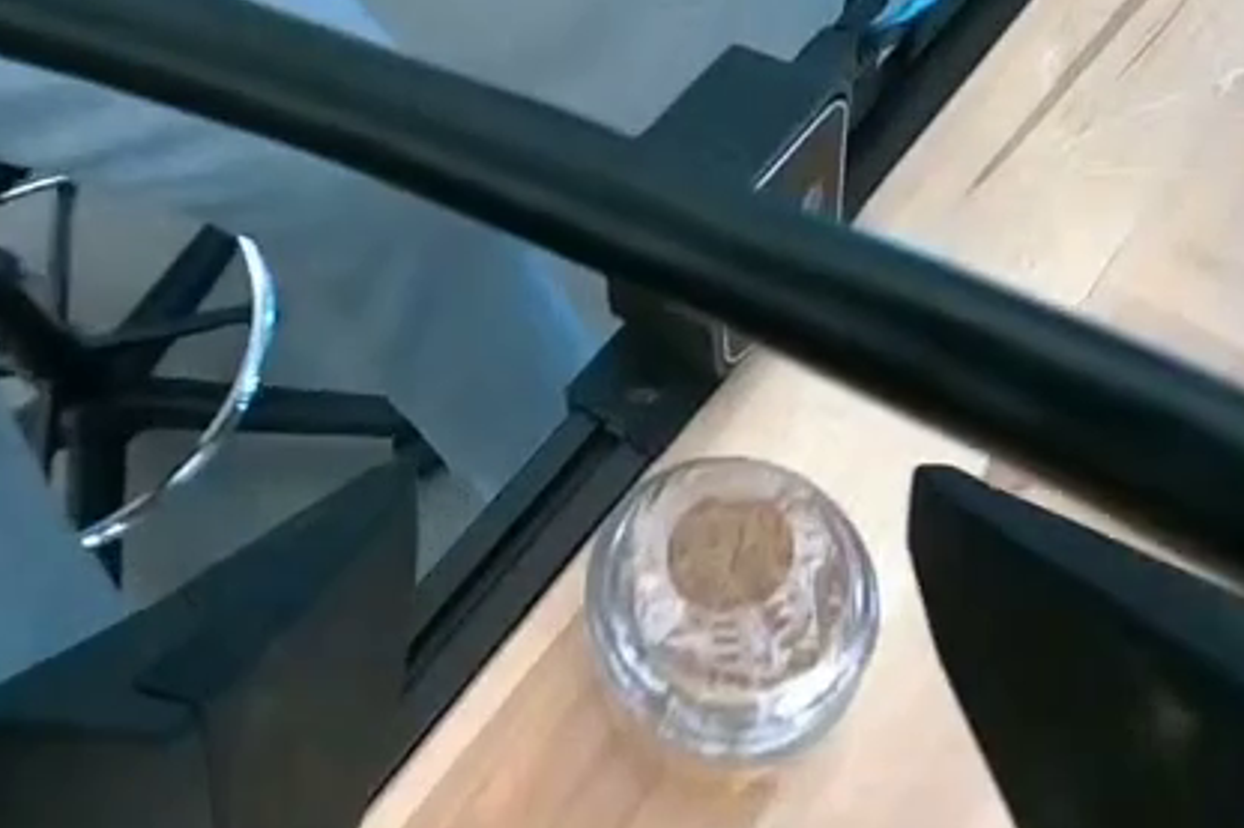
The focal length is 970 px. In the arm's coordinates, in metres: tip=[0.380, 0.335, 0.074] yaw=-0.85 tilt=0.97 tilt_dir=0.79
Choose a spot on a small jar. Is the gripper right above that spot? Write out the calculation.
Small jar: pixel (728, 569)
Spot straight below the gripper: (678, 686)
Offset right in the image ≈ 0.011 m
Offset up in the image ≈ 0.021 m
Image right, in the arm's axes = (cos(yaw), sin(yaw)) = (cos(-0.85), sin(-0.85)) = (0.660, -0.751)
Image up, in the arm's axes = (-sin(yaw), cos(yaw)) = (0.751, 0.660)
Move = offset right * image right + offset up * image up = 0.011 * (0.660, -0.751) + 0.021 * (0.751, 0.660) = (0.023, 0.006) m
Goal = tip + move = (0.380, 0.335) + (0.023, 0.006) = (0.403, 0.341) m
Distance to move = sqrt(0.023^2 + 0.006^2) = 0.024 m
Lined up (within 0.02 m)? 0.024 >= 0.02, so no
